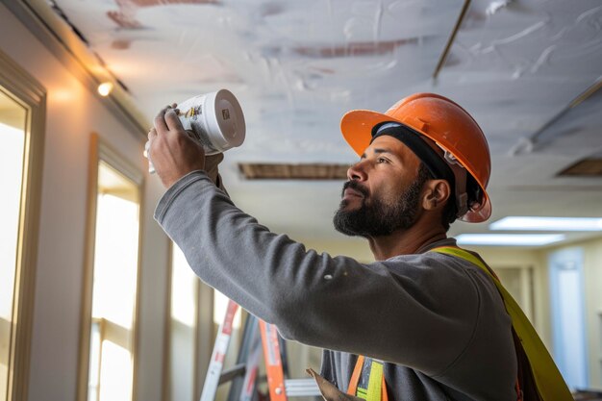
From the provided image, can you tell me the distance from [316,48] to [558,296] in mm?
9232

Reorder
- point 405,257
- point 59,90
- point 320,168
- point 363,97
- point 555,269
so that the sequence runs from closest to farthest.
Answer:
point 405,257, point 59,90, point 363,97, point 320,168, point 555,269

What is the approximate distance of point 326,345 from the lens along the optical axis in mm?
863

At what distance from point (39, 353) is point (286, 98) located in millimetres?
1769

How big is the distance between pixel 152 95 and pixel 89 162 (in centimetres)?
53

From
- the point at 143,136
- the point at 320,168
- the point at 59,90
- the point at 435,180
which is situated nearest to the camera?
the point at 435,180

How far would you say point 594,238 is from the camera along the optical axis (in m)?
9.02

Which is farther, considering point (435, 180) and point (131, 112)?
point (131, 112)

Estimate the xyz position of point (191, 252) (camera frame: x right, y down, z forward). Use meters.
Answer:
(-0.16, 0.07, 0.89)

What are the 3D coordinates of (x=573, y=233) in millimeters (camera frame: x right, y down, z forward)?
(3776, 453, 8562)

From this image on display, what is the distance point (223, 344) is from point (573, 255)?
25.4 ft

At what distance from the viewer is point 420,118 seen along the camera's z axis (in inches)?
52.2

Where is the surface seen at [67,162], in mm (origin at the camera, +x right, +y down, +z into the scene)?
(-1043, -168, 2766)

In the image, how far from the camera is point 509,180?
5293 mm

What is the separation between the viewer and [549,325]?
10.8m

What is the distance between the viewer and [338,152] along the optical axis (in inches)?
176

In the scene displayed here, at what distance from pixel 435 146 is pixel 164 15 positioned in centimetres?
147

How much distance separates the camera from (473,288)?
0.97 meters

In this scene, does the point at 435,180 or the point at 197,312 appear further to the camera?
the point at 197,312

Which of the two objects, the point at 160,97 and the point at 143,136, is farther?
the point at 143,136

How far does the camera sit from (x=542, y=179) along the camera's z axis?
527cm

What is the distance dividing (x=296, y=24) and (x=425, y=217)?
142 centimetres

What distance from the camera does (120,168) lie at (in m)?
3.49
